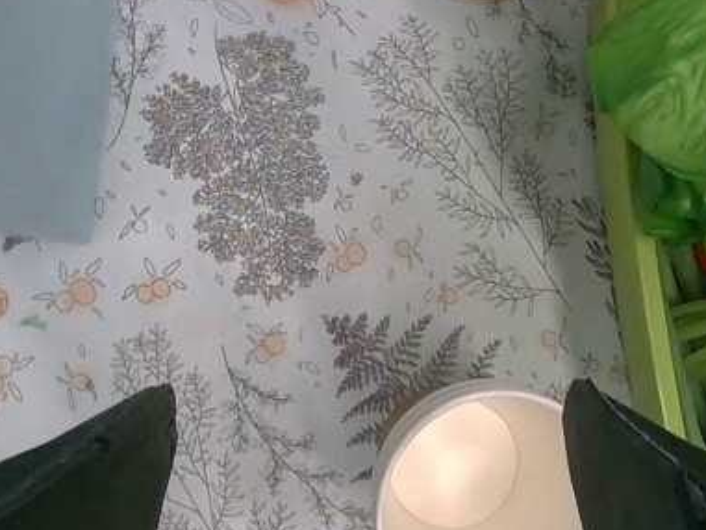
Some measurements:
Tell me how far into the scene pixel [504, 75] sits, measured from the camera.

about 37.5 cm

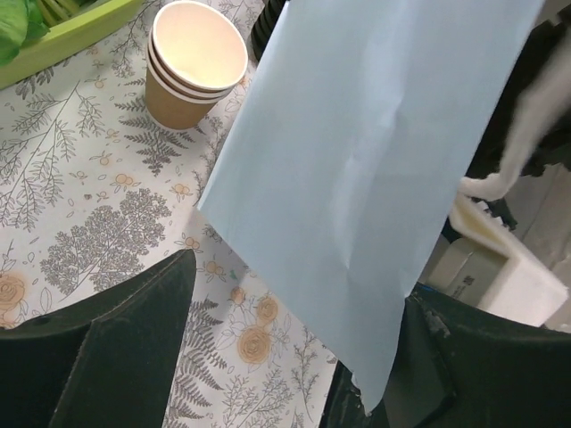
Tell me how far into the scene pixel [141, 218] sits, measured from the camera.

about 36.3 cm

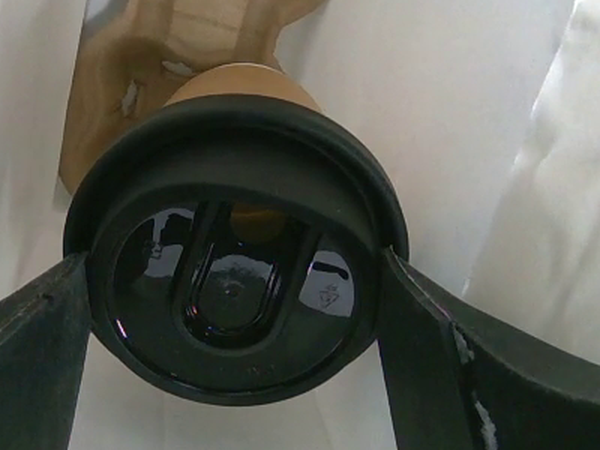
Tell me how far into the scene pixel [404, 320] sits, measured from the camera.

about 12.4 cm

